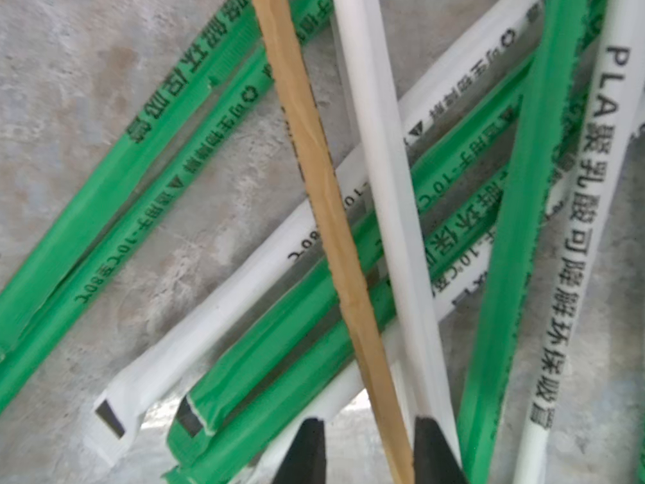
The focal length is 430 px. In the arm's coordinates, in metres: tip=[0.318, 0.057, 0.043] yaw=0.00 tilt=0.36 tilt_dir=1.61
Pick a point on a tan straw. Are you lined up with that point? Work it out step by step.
Tan straw: pixel (303, 125)
Going straight down, the gripper lands at: (383, 402)
Error right in the image ≈ -0.019 m
Error up in the image ≈ 0.064 m
Image right, in the arm's axes = (cos(yaw), sin(yaw)) = (cos(0.00), sin(0.00)) = (1.000, 0.000)
Image up, in the arm's axes = (-sin(yaw), cos(yaw)) = (0.000, 1.000)
Move = error right · image right + error up · image up = -0.019 · (1.000, 0.000) + 0.064 · (0.000, 1.000) = (-0.019, 0.064) m
Goal = tip + move = (0.318, 0.057) + (-0.019, 0.064) = (0.299, 0.121) m
Distance to move = √((-0.019)² + 0.064²) = 0.067 m
Lined up (within 0.02 m)? 0.067 ≥ 0.02, so no
